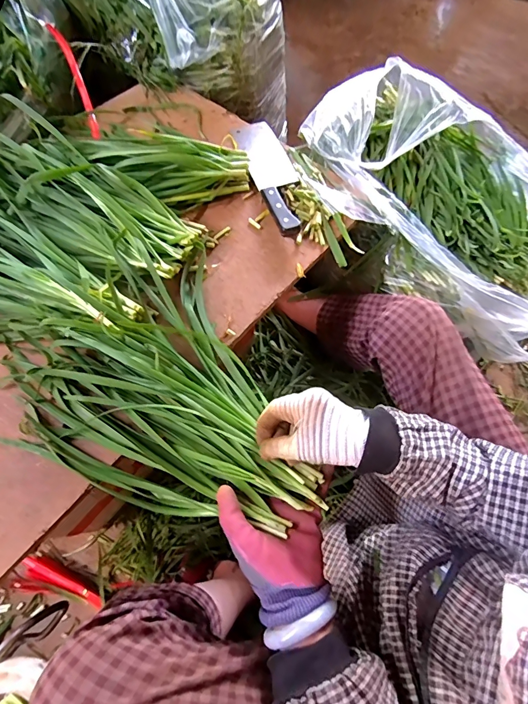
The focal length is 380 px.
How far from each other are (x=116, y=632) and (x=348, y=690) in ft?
0.637

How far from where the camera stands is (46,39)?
640mm

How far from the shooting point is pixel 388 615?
1.165ft

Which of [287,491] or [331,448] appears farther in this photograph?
[287,491]

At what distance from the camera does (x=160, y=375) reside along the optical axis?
42.0 centimetres

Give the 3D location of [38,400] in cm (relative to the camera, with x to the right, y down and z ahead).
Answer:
(-26.8, 5.7, 44.7)

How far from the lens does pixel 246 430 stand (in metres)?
0.416

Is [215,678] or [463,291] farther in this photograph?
[463,291]

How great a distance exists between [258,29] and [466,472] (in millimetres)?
807

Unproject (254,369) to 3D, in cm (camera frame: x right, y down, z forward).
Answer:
(-1.9, 3.6, 75.7)

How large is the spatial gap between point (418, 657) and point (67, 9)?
3.662ft

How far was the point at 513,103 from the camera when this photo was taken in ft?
4.411

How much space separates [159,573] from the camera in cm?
66.5

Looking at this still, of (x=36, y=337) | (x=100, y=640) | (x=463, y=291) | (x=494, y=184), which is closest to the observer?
(x=100, y=640)

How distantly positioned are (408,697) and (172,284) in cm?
49.7

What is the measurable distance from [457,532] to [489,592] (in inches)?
2.95

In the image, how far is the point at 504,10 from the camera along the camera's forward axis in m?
1.632

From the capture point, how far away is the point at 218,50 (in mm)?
680

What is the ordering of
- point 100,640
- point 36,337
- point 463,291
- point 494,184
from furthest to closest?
point 494,184 > point 463,291 > point 36,337 > point 100,640

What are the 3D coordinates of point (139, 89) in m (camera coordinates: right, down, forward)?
(-0.238, -0.500, 0.718)

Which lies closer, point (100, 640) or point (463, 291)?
point (100, 640)

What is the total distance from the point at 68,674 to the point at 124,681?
4.3 centimetres

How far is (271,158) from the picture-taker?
643 mm
